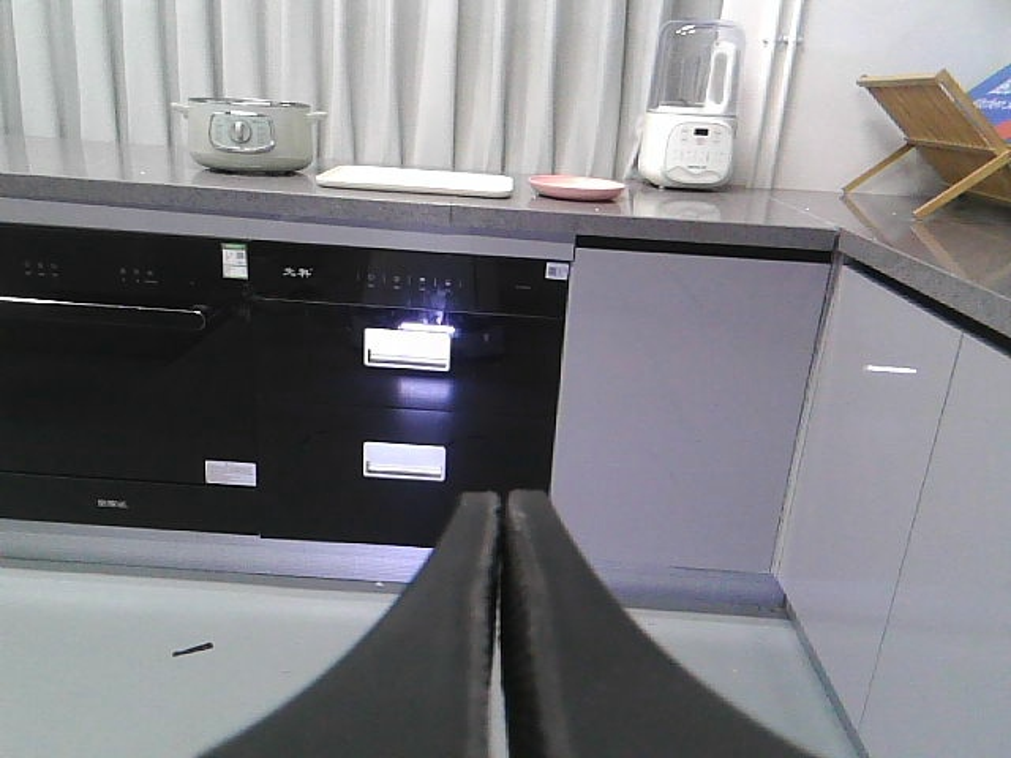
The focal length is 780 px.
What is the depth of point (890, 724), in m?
1.10
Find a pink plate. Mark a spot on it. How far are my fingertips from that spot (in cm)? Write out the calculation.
Where the fingertips would meet: pixel (505, 548), depth: about 12.0 cm
Pink plate: pixel (553, 185), depth: about 151.8 cm
Forward = object depth - fingertip depth = 151.8 - 12.0 = 139.8 cm
Right of the fingertips: about 9.4 cm
Down from the fingertips: about -35.7 cm
Distance = sqrt(forward^2 + right^2 + down^2) = sqrt(139.8^2 + 9.4^2 + (-35.7)^2) = 144.6 cm
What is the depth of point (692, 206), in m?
1.57
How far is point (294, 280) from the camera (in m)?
1.45
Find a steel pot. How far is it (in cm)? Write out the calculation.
Position in the image: (250, 135)
Edges: (188, 135), (311, 135)
Span in pixels = 311 - 188 = 123 px
True span: about 23.4 cm
Distance from the camera = focal length * true span / span in pixels = 780 * 23.4 / 123 = 148.4 cm
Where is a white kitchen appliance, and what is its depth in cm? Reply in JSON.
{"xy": [686, 150], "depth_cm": 176.3}
